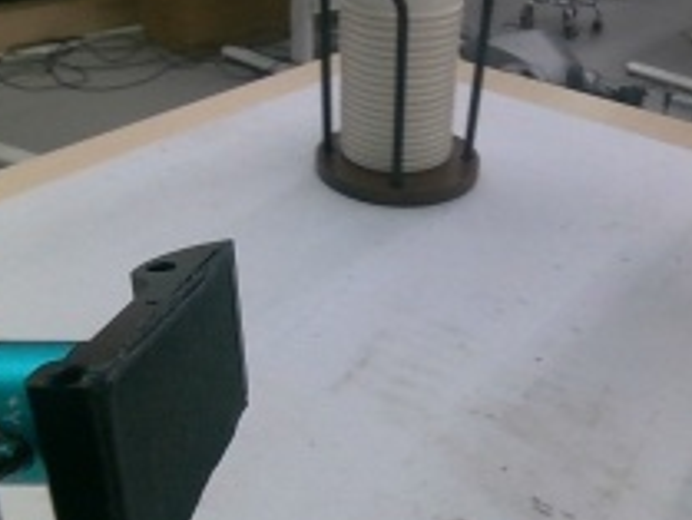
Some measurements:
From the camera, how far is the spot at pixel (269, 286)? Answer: 36.6 cm
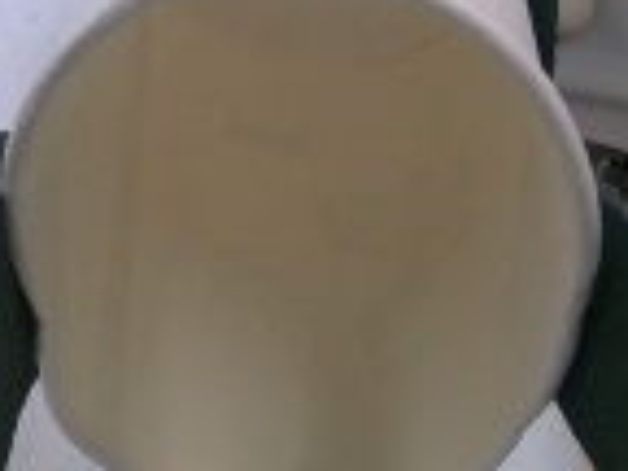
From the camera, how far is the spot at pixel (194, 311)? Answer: 9.3 cm
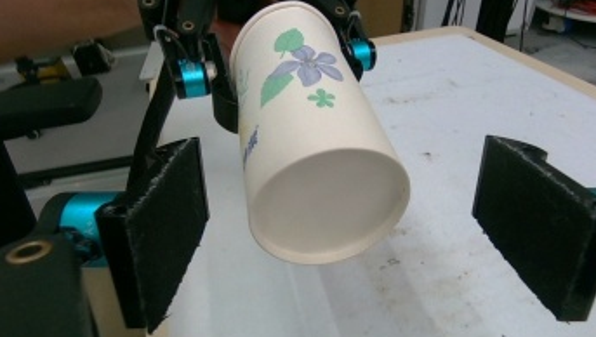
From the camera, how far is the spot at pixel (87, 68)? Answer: 203.9 cm
